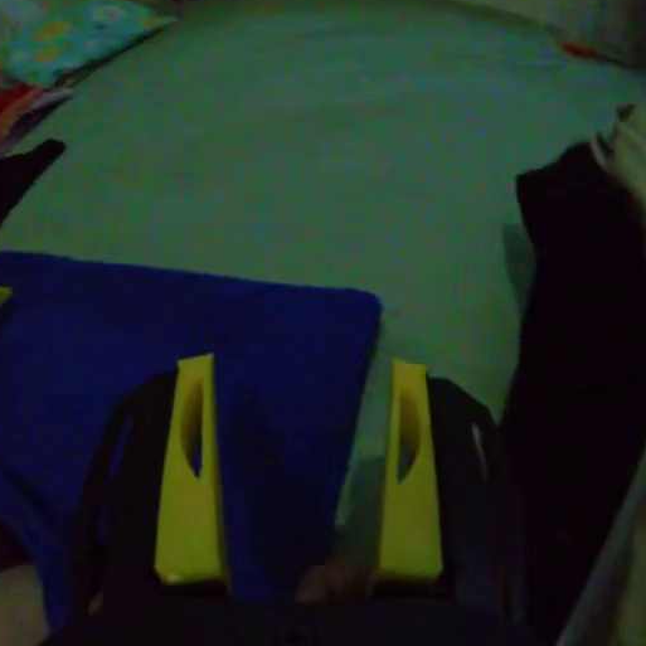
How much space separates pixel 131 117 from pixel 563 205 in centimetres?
91.1

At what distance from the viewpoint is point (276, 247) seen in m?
0.427

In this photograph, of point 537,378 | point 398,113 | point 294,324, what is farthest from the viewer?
point 398,113

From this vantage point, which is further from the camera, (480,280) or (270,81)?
(270,81)

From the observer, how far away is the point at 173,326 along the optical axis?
0.372m

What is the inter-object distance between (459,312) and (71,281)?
0.517 meters

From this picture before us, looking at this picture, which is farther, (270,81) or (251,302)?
(270,81)

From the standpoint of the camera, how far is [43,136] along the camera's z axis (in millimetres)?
828

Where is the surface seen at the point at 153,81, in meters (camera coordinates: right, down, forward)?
(-0.496, -0.749, 0.868)

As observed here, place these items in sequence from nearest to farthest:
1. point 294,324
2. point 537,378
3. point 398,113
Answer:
point 537,378 < point 294,324 < point 398,113

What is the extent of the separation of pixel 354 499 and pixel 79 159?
874mm

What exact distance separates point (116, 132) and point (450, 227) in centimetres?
76.7

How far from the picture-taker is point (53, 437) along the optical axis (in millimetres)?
314

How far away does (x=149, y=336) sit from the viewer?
369mm

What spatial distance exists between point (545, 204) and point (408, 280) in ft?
0.536

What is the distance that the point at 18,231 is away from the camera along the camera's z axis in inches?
21.53

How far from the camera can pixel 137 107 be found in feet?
2.480

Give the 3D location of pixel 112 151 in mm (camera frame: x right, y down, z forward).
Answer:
(-442, -382, 638)

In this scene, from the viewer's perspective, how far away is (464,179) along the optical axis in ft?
1.548

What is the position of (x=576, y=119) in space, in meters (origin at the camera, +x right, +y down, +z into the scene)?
(0.551, -0.464, 0.597)

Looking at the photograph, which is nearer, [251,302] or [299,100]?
[251,302]

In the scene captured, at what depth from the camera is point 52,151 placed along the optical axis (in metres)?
0.685

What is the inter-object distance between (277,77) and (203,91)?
0.593 ft
